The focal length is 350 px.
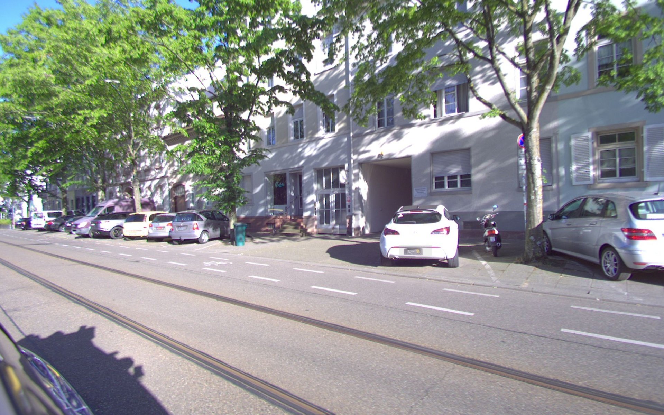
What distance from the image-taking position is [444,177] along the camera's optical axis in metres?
14.5

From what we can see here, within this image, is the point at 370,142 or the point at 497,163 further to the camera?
the point at 370,142

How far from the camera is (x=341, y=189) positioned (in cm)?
1753

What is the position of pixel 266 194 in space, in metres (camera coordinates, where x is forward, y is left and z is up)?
(21.13, 3.72, 0.71)

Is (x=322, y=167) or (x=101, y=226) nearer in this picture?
(x=322, y=167)

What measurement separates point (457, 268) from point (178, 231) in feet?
41.1

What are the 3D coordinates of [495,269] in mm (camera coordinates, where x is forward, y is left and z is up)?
(7697, -3757, -1374)

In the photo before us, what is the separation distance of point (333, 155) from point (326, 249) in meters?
6.30

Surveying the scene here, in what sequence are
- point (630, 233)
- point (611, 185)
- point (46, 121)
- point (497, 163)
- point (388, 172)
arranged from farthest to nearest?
point (46, 121) > point (388, 172) > point (497, 163) > point (611, 185) > point (630, 233)

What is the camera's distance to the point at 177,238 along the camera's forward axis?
15727 mm

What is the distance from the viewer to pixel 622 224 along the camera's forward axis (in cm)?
618

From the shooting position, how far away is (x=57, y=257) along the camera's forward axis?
12691mm

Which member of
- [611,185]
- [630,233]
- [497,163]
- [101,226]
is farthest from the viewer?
[101,226]

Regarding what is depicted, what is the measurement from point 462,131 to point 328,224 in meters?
8.98

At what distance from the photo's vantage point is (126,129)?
70.1 ft

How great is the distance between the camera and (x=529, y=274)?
280 inches

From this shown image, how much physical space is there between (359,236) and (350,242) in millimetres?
2268

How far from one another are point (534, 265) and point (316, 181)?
1255cm

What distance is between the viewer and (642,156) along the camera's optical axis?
10114mm

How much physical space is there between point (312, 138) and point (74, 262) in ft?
38.2

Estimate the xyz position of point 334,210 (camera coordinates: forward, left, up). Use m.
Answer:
(17.80, -0.37, -0.19)

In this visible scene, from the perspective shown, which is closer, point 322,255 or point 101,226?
point 322,255

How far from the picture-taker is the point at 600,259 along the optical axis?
22.8 feet
